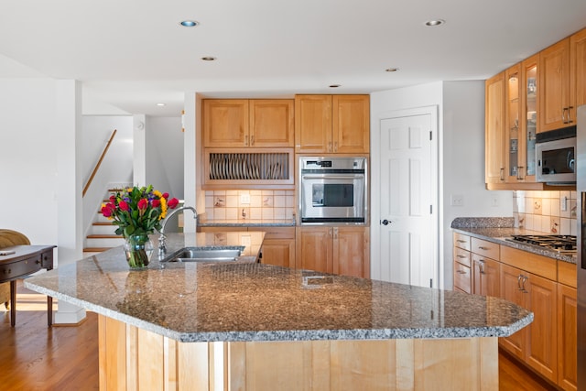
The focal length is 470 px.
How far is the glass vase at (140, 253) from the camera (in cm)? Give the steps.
Edge pixels: (138, 234), (138, 268)
Actual span ~ 17.2 cm
Span in pixels = 268 - 234 = 34 px
Depth = focal length * actual span / span in pixels = 470 * 17.2 / 34 = 237.8 cm
